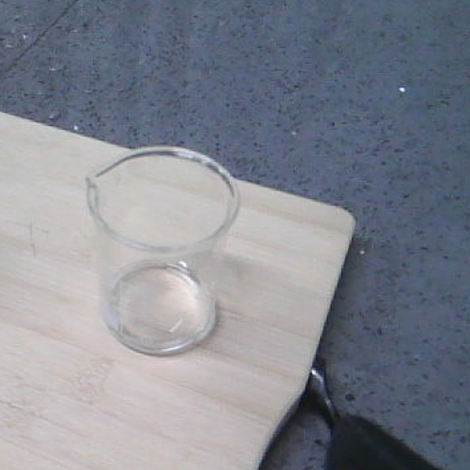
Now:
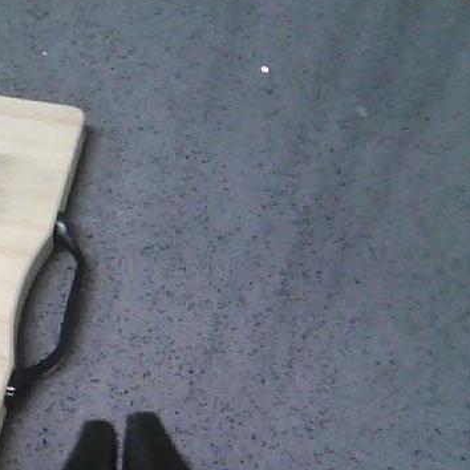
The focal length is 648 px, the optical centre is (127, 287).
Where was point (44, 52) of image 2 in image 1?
[293, 132]
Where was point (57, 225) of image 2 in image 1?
[312, 375]
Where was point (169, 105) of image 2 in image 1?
[464, 222]
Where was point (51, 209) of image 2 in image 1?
[305, 351]
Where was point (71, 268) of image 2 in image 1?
[321, 444]
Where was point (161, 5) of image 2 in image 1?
[447, 92]
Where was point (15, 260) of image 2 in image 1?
[250, 424]
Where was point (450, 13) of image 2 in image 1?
out of view
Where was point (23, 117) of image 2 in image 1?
[270, 212]
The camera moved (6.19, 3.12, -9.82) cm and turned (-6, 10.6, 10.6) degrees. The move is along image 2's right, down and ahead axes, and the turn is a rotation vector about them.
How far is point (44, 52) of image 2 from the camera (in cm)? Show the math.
Same point in image 1: (293, 132)
Lens distortion: small
Corrected for the turn = (293, 132) rotated by (6, -10.6, -10.6) degrees = (136, 46)
Shift in x = 136 − 44 = 92 px
Pixels from centre = 136 − 127 = 9 px
Depth = (focal length × move right − pixels from centre × move ahead) / shift = (648 × 6.19 − 9 × (-9.82)) / 92 = (4011.12 − (-88.38)) / 92 = 4099.5 / 92 = 44.6 cm
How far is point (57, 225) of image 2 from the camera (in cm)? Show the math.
Same point in image 1: (312, 375)
Lens distortion: small
Corrected for the turn = (312, 375) rotated by (6, -10.6, -10.6) degrees = (194, 282)
Shift in x = 194 − 57 = 137 px
Pixels from centre = 194 − 127 = 67 px
Depth = (focal length × move right − pixels from centre × move ahead) / shift = (648 × 6.19 − 67 × (-9.82)) / 137 = (4011.12 − (-657.94)) / 137 = 4669.06 / 137 = 34.1 cm
